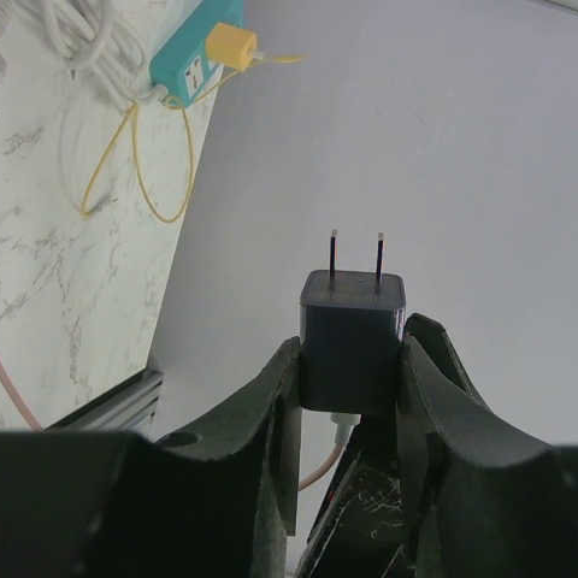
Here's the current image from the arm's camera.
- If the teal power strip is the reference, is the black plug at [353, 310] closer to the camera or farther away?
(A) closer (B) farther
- (A) closer
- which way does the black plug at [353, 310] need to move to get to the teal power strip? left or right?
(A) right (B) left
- (B) left
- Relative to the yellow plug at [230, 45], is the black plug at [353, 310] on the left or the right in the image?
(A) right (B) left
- (A) right
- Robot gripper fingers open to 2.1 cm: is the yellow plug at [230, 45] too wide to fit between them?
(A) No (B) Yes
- (B) Yes
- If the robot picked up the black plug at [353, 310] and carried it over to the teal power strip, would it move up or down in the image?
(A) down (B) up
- (B) up
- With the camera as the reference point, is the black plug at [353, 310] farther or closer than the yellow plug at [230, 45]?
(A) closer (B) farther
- (A) closer
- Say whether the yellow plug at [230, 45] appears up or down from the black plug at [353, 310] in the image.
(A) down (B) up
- (B) up
